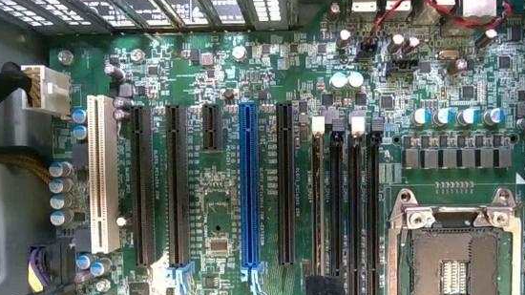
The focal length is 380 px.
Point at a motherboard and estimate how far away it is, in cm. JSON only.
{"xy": [218, 63], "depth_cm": 21.3}
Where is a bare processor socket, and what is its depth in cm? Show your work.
Pixel: (457, 271)
Edge pixels: (388, 267), (519, 267)
Apparent span = 519 − 388 = 131 px
Actual span ≈ 7.6 cm
Depth = focal length × actual span / apparent span = 380 × 7.6 / 131 = 22.0 cm
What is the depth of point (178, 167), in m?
0.209
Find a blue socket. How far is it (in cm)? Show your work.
Pixel: (246, 185)
Edge pixels: (248, 101), (250, 268)
Apparent span = √((250 − 248)² + (268 − 101)²) = 167 px
Actual span ≈ 9.1 cm
Depth = focal length × actual span / apparent span = 380 × 9.1 / 167 = 20.7 cm
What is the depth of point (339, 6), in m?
0.208
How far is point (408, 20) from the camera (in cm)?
20.7
